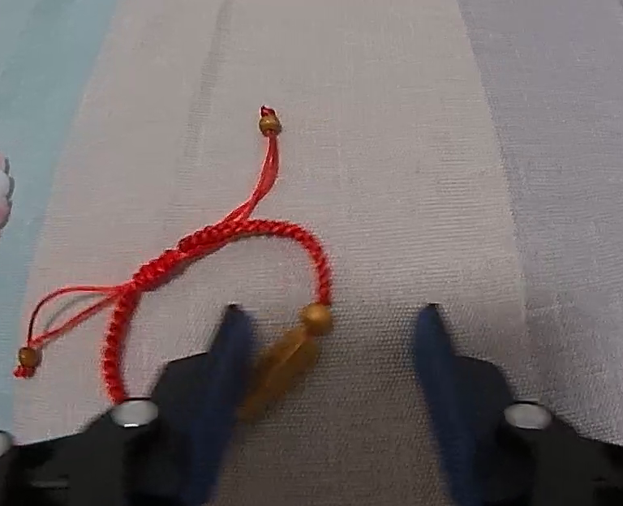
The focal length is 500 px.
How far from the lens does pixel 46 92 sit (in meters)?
0.179

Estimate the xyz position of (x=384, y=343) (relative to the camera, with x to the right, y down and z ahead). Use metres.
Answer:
(0.018, 0.023, 0.122)

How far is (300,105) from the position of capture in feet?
0.500

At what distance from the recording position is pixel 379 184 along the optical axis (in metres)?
0.138

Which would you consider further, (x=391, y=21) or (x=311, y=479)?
(x=391, y=21)

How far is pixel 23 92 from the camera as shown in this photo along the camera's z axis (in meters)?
0.182

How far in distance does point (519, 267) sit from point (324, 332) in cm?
5.3

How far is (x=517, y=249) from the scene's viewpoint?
12.5 cm

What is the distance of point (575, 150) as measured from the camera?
0.132m

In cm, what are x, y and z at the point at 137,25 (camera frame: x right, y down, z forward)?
(-7.4, -9.3, 18.4)

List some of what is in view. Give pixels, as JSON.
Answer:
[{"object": "red cord bracelet", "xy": [219, 293]}]

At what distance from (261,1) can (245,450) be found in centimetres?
15.9

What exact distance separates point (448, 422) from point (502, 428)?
10 millimetres

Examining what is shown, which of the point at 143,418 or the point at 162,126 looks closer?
the point at 143,418

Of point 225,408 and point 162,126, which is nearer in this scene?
point 225,408

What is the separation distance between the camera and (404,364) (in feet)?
0.392

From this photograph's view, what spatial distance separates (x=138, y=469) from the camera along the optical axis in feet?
0.239

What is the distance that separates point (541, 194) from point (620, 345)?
4.8cm
